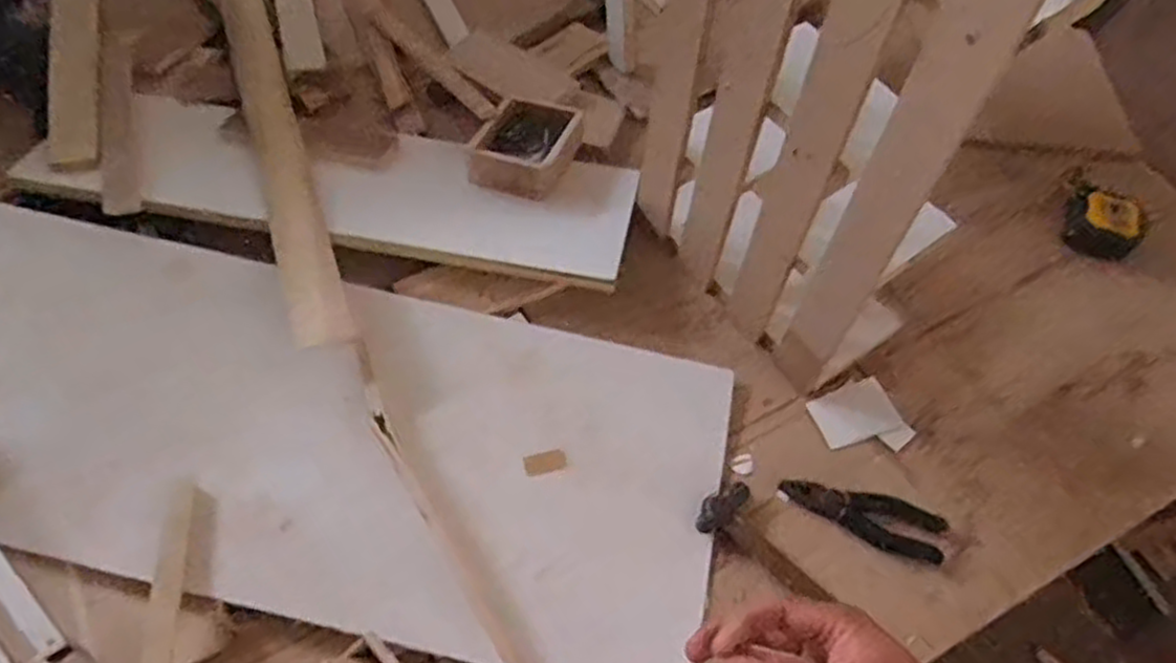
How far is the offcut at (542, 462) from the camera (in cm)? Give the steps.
Opposite edges: (523, 467), (567, 457)
Actual size across the line of sight ≈ 4.1 cm
Size in the image = √((567 − 523)² + (467 − 457)²) = 45 px
Focal length ≈ 790 px
Depth = focal length × actual size / size in the image = 790 × 4.1 / 45 = 72.0 cm
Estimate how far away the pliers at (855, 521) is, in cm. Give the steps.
Opposite edges: (778, 484), (945, 556)
Actual size across the line of sight ≈ 16.5 cm
Size in the image = √((945 − 778)² + (556 − 484)²) = 182 px
Depth = focal length × actual size / size in the image = 790 × 16.5 / 182 = 71.6 cm
